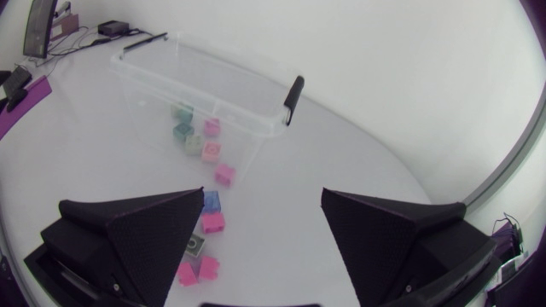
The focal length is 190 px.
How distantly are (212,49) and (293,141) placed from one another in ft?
0.910

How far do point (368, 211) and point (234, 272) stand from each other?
0.246m

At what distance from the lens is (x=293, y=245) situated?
0.284 m

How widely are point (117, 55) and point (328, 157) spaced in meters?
0.490

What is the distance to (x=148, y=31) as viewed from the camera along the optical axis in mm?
739

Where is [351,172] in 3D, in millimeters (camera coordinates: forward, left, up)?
(443, -214, -72)

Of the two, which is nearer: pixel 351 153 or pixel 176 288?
pixel 176 288

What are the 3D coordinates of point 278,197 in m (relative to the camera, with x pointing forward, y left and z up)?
(0.343, -0.024, -0.097)

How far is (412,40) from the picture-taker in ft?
1.235

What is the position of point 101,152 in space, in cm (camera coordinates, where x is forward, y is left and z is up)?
(28.3, 32.3, -1.7)

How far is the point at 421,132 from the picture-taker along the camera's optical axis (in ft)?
1.694

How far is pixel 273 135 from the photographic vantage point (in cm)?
19.8

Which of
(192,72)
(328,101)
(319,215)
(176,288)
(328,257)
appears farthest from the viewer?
(328,101)

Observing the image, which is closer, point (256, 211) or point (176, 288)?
point (176, 288)

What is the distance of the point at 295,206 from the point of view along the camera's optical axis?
0.338 meters

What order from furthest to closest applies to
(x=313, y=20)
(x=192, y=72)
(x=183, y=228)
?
1. (x=313, y=20)
2. (x=192, y=72)
3. (x=183, y=228)

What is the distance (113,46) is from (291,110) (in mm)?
905

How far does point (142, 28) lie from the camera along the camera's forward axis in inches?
29.32

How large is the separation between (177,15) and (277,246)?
35.08 inches

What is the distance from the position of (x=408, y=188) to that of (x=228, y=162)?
543 mm

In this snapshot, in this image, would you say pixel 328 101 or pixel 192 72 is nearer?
pixel 192 72

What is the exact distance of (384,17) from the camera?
1.248 feet

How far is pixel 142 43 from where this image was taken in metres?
0.254
